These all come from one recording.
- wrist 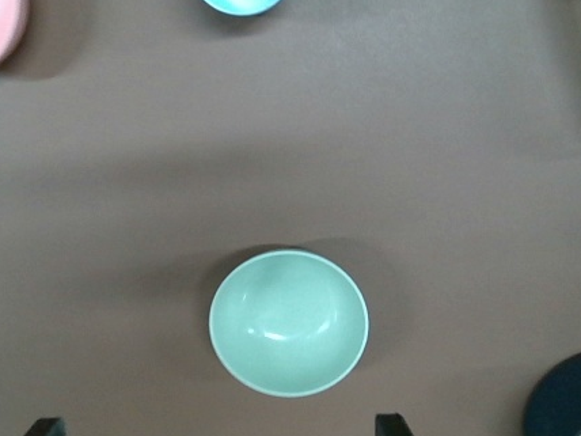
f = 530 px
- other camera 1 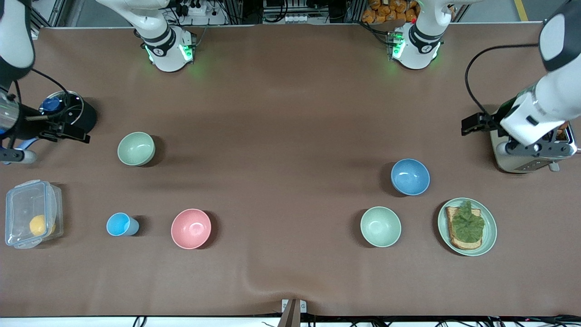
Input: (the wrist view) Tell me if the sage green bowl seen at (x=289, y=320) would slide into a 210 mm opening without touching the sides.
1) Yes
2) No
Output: 1
